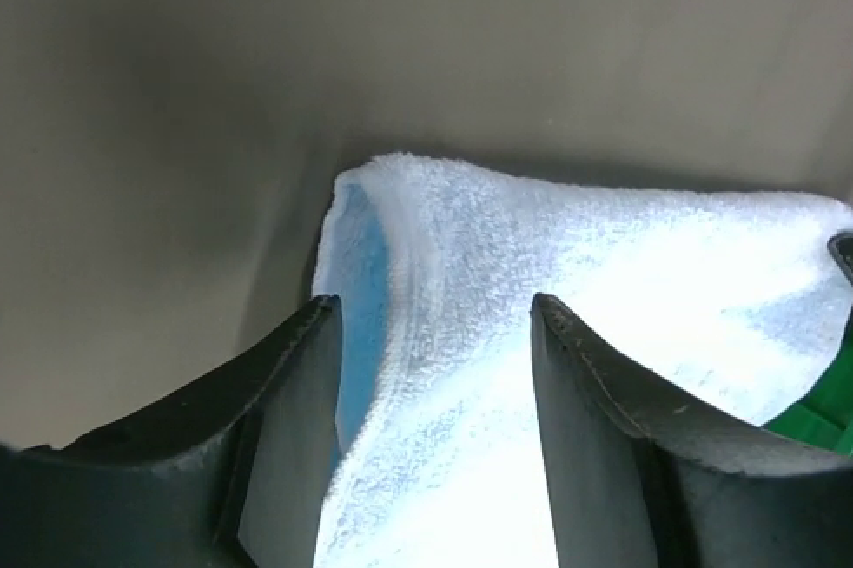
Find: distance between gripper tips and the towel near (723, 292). Straight-line range from the fingertips to the towel: 19.5cm.
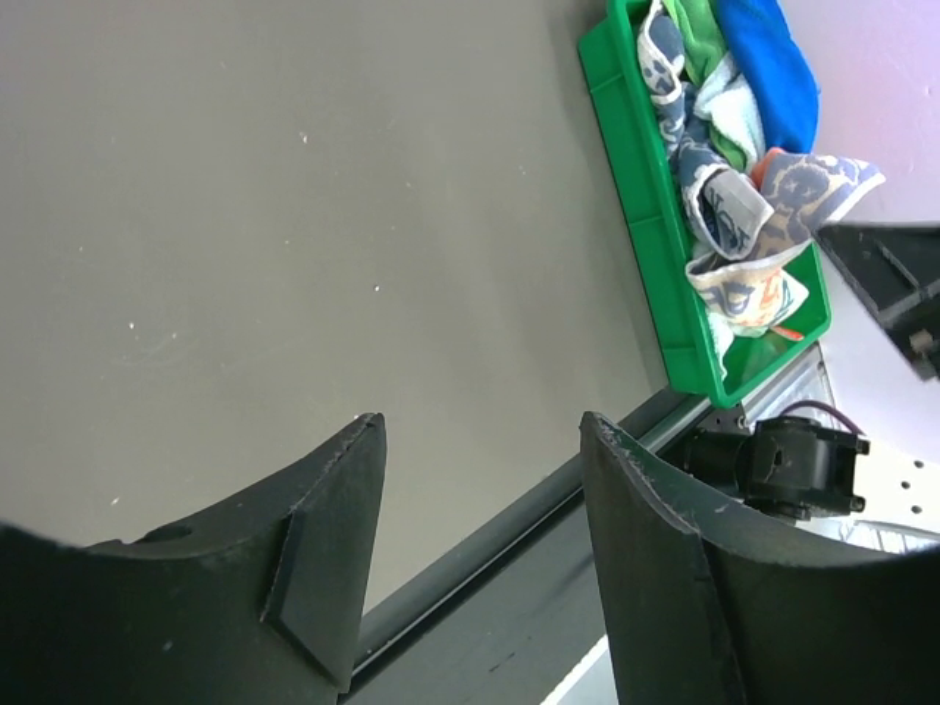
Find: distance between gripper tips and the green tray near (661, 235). Straight-line range from the fingertips to the green tray: 41.7cm.
